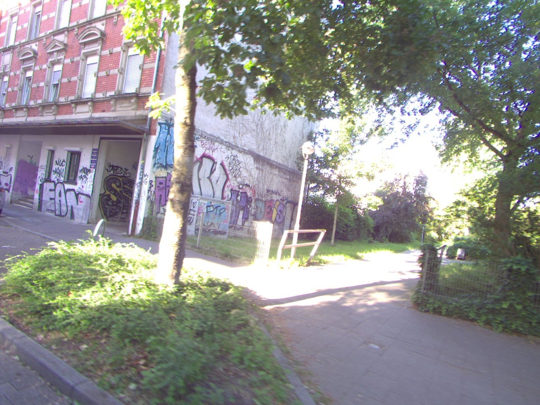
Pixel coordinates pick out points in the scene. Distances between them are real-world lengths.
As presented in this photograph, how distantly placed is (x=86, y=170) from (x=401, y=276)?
1240 cm

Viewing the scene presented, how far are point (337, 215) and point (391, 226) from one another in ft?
46.3

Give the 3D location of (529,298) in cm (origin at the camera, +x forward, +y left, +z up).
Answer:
(575, -453, -161)

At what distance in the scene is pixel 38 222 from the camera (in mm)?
12192

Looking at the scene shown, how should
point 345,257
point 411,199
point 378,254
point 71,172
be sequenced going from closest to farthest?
point 345,257 < point 71,172 < point 378,254 < point 411,199

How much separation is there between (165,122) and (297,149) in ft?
32.1

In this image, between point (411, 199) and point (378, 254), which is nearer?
point (378, 254)

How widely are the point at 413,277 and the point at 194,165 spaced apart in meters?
9.36

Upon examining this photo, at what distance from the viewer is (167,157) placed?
11.9m

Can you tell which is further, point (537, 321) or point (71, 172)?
point (71, 172)

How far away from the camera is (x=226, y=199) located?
48.7 ft

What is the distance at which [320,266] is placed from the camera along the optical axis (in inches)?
418

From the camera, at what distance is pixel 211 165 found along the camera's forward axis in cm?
1372

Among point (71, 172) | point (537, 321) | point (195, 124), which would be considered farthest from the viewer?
point (71, 172)

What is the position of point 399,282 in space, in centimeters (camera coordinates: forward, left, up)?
(982, -384, -228)

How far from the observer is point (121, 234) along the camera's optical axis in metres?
11.7

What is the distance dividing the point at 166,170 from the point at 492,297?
1021cm

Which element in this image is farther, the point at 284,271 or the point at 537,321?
the point at 284,271

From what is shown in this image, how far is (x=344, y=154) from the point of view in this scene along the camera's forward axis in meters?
18.0

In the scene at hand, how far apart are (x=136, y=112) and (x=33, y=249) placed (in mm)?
5926

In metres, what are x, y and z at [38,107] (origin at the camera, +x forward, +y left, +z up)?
(16.16, 11.13, 4.38)

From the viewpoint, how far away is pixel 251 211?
16493 millimetres

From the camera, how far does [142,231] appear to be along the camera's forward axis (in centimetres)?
1129
